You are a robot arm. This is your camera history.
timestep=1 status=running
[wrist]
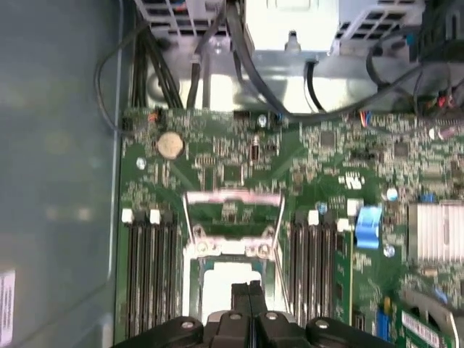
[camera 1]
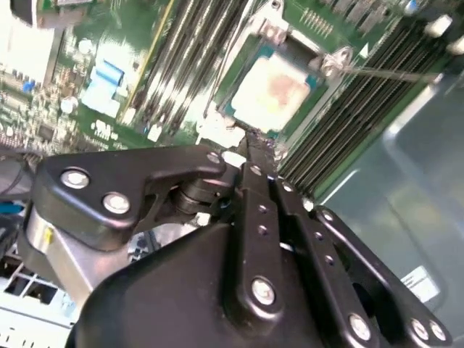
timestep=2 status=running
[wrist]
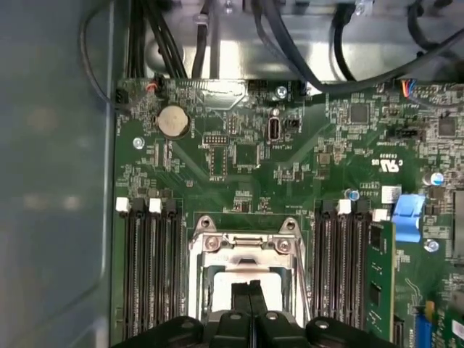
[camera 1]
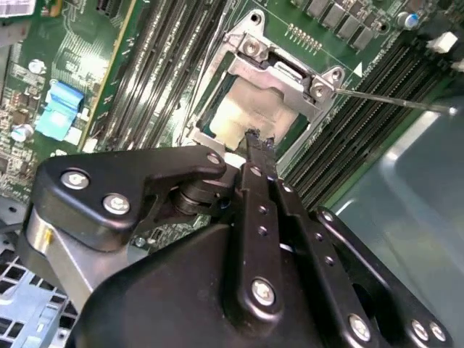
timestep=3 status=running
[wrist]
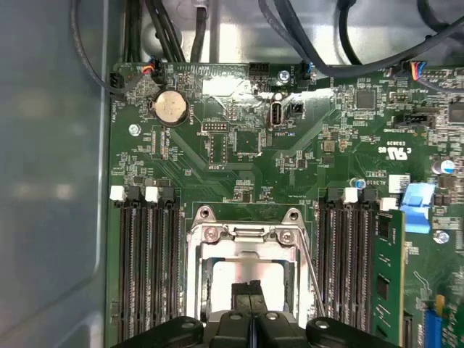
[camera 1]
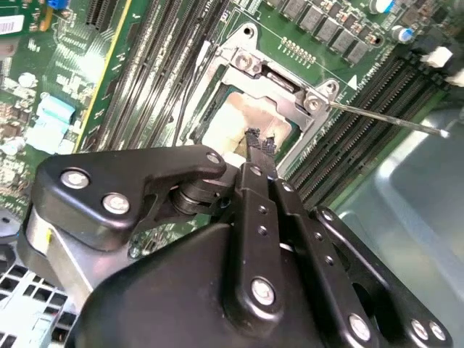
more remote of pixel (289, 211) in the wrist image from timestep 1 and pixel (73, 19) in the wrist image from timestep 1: pixel (289, 211) in the wrist image from timestep 1
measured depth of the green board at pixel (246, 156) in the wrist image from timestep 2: 7.5 inches
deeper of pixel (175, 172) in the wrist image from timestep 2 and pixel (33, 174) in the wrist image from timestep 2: pixel (175, 172) in the wrist image from timestep 2
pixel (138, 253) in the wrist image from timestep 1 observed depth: 8.7 inches
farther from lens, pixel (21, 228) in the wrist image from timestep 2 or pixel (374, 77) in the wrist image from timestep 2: pixel (374, 77) in the wrist image from timestep 2
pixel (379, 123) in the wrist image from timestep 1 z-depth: 8.9 inches
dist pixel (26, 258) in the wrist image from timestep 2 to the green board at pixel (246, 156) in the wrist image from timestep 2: 5.1 inches
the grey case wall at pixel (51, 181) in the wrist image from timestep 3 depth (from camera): 5.2 inches
